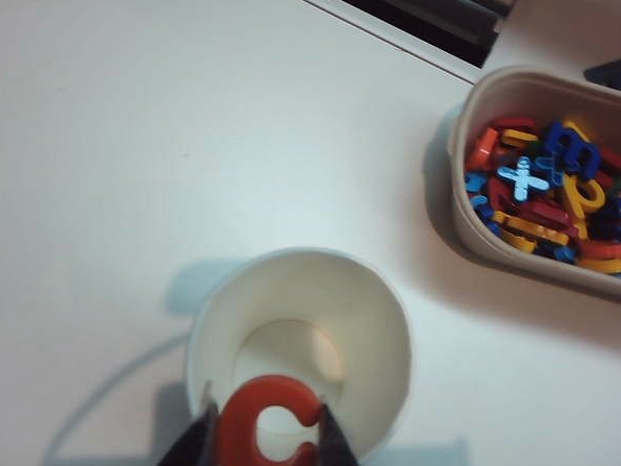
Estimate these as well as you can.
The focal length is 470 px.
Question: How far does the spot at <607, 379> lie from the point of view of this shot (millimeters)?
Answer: That's 247 mm.

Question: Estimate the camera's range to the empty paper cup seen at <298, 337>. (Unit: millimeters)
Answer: Around 232 mm.

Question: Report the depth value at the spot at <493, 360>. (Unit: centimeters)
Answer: The camera is 24.4 cm from the spot at <493, 360>.

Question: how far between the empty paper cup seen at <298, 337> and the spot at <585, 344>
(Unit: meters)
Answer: That's roughly 0.152 m.

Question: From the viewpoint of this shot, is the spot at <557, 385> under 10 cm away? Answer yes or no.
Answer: no

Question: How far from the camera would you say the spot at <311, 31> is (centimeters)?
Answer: 30.9 cm or so.

